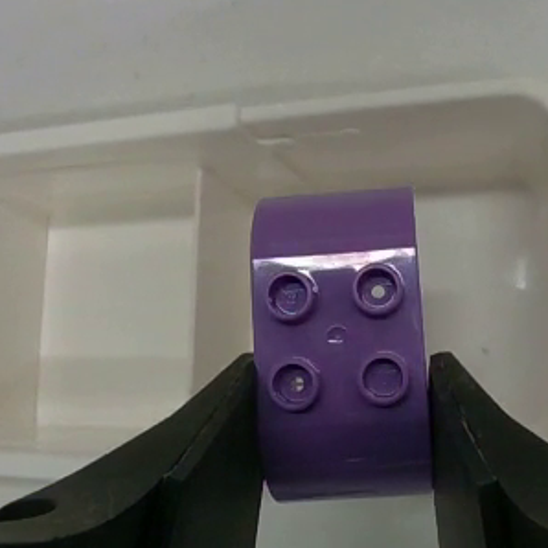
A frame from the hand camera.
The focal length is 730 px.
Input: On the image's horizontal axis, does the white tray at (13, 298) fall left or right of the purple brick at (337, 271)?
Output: left
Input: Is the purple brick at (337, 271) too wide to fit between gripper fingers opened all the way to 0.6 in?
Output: yes
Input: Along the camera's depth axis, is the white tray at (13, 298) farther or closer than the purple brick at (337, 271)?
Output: farther
